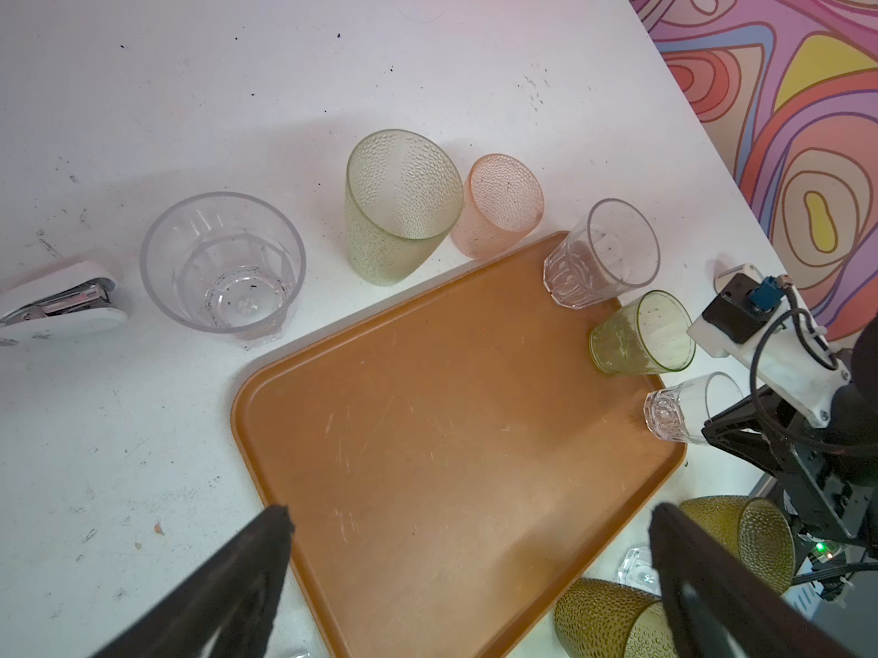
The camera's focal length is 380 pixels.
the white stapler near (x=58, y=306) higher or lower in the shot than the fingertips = higher
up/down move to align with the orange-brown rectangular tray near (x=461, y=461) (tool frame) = 16.5 cm down
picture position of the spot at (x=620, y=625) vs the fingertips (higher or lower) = lower
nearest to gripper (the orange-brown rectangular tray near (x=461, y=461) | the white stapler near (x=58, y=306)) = orange-brown rectangular tray
